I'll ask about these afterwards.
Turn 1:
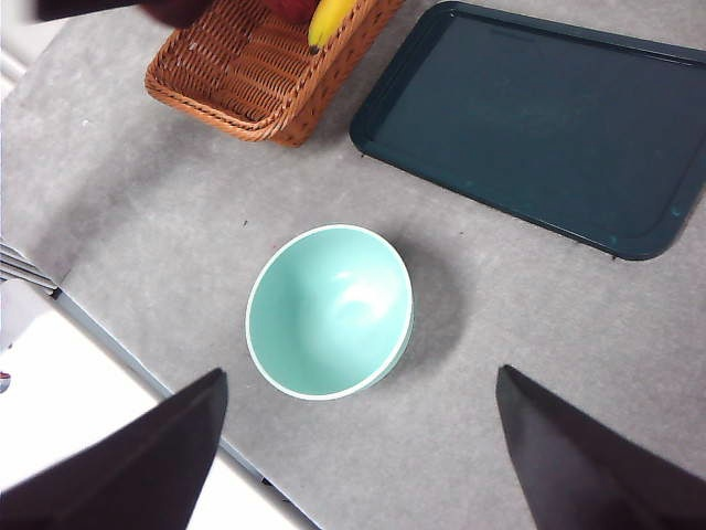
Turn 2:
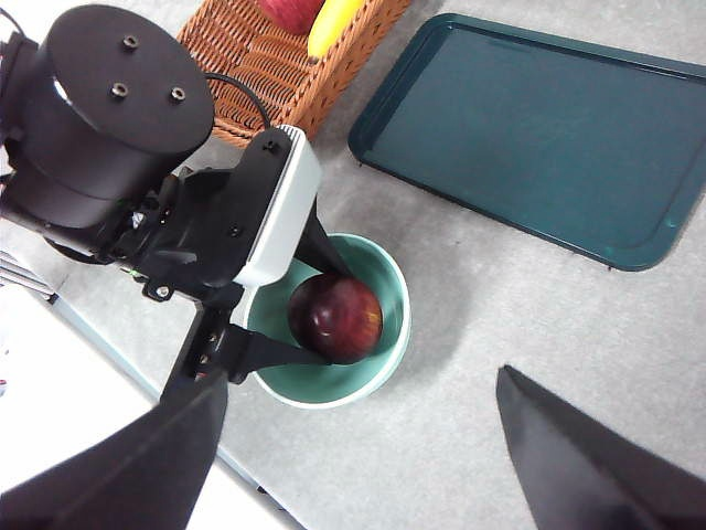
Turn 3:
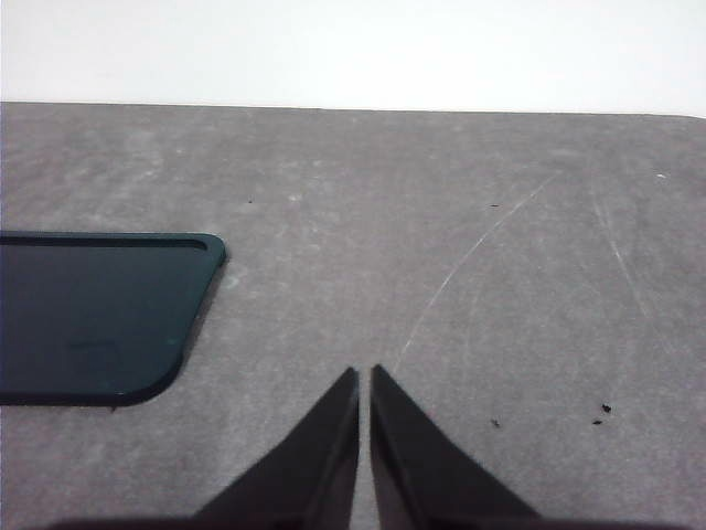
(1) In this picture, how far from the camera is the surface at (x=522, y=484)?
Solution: about 9 in
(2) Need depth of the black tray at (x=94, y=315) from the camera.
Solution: about 12 in
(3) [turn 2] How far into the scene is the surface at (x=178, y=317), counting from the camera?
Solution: about 17 in
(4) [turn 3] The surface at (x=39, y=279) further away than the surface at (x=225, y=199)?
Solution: no
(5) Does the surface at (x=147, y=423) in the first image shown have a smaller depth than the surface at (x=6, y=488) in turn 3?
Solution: yes
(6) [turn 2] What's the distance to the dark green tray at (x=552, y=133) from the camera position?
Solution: about 15 in
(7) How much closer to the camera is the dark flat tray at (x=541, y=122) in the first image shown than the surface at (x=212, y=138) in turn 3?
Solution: 8 in
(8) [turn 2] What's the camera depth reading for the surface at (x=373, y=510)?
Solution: about 13 in
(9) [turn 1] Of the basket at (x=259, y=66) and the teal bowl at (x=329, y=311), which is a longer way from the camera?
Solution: the basket
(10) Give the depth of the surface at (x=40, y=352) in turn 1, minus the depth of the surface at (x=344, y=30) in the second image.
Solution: 3 in
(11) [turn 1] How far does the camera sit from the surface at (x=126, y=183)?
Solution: about 21 in
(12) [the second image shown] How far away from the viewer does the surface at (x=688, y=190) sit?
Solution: about 13 in
